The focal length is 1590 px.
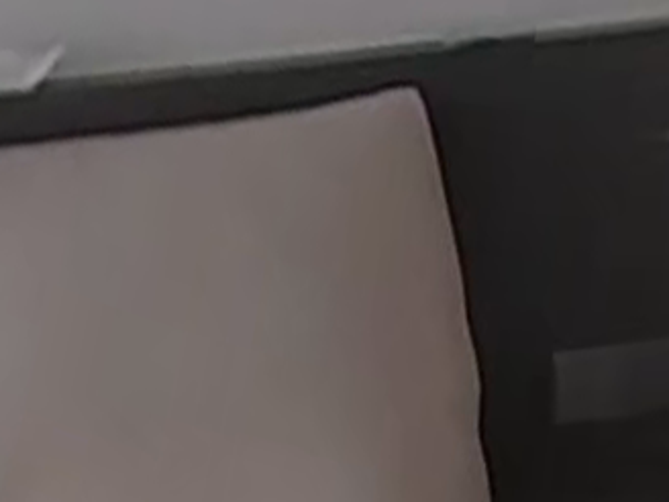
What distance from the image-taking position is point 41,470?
57.31 inches

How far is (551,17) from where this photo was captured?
1.549 m

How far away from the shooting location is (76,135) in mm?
1543

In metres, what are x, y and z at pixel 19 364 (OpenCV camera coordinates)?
(-0.280, 0.100, 1.399)

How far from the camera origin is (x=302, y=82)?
1543mm

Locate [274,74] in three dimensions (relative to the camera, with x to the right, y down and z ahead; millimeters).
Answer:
(-58, -168, 1534)

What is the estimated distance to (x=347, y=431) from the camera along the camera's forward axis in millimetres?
1469

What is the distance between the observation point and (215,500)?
1469 millimetres

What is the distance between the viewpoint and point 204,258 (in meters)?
1.370

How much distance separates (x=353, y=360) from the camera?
4.809 ft

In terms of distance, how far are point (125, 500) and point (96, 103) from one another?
0.377 metres

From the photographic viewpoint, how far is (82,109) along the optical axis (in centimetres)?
152.4

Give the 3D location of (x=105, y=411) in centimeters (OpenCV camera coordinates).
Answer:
(-20.6, 14.4, 141.6)
